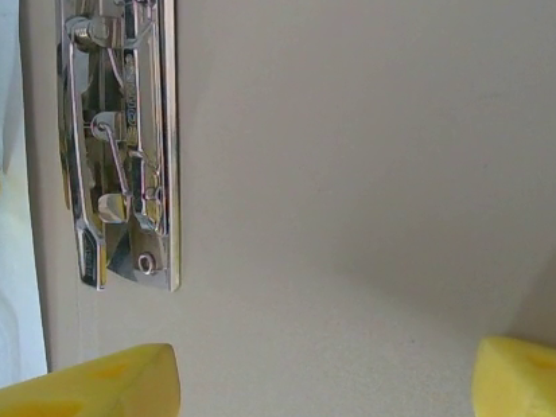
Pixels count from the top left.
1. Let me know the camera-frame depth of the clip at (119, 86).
141 millimeters
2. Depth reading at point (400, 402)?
106 millimeters
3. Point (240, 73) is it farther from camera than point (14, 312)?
No
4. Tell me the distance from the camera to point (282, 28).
109 millimeters
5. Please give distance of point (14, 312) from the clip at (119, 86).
117 millimeters
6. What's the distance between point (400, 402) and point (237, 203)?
56 millimeters
